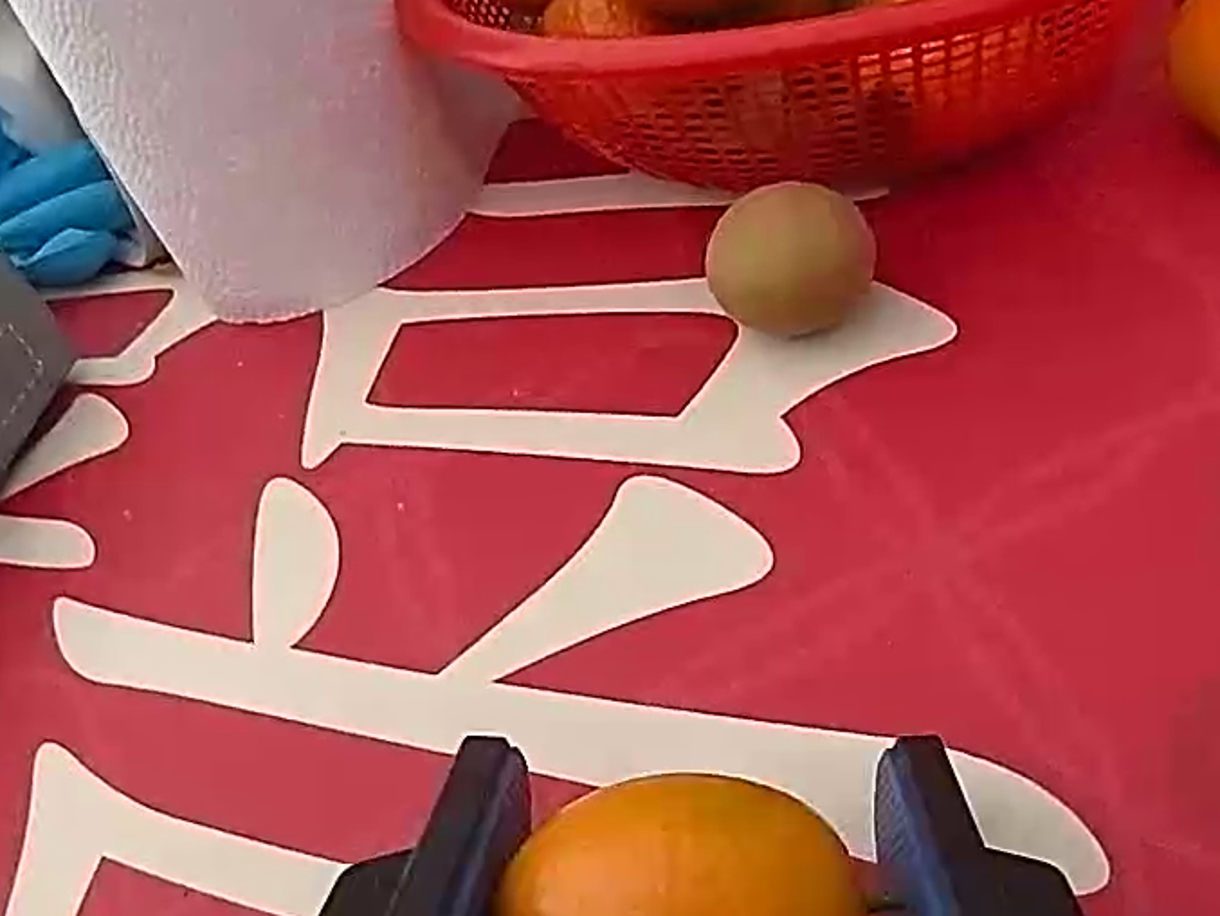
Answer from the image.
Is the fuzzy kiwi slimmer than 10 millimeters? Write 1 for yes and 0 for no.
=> 0
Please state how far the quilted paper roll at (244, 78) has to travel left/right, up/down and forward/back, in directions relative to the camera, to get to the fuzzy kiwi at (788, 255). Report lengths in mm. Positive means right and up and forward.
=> (+98, -40, -16)
